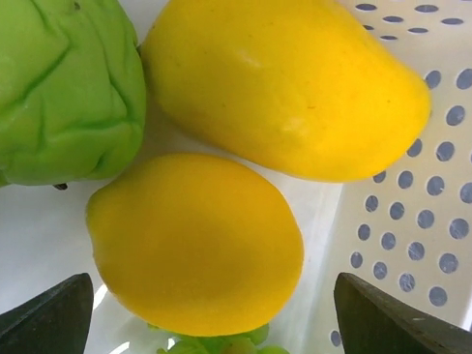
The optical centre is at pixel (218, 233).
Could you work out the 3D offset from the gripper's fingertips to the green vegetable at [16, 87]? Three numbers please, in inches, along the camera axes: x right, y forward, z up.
-1.7, -2.2, 2.0
